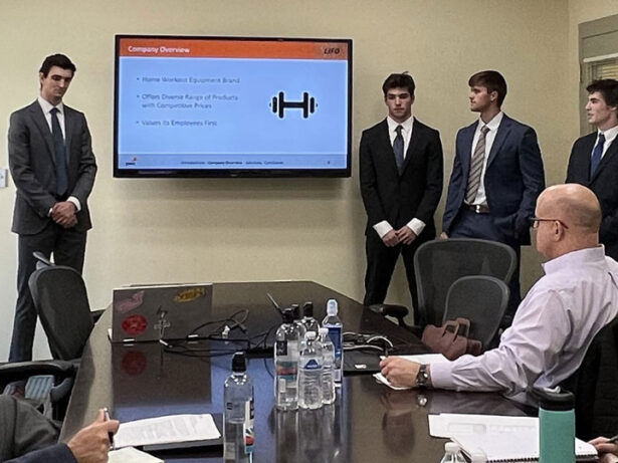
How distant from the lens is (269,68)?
5.35 metres

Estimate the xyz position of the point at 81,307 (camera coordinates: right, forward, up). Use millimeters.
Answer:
(-899, 3363, -303)

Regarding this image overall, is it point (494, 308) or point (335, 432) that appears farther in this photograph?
point (494, 308)

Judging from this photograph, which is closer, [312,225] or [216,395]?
[216,395]

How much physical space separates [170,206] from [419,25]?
2033mm

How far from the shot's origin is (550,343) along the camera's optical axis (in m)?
2.32

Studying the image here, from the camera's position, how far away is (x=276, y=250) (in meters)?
5.63

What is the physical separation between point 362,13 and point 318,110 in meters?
0.77

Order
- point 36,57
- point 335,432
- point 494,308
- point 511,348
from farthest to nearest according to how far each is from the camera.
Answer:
1. point 36,57
2. point 494,308
3. point 511,348
4. point 335,432

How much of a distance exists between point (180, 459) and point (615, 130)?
369 cm

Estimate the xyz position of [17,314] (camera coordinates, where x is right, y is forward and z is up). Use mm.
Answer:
(-1569, 4555, -449)

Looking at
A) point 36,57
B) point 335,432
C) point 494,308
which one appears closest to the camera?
point 335,432

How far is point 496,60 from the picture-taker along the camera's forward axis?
19.2 feet

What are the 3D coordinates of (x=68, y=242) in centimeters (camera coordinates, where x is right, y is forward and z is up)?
(-135, 477, -6)

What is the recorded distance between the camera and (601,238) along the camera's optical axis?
15.1 ft

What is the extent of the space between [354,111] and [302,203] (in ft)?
2.26

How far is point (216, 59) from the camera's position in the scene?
17.3ft

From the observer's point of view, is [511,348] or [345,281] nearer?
[511,348]

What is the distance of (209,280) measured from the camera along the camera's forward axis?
18.1 feet

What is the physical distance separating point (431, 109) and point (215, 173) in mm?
1530

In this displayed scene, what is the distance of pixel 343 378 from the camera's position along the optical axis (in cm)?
237

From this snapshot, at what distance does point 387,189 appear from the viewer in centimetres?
530

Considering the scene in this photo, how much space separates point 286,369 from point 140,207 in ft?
11.8
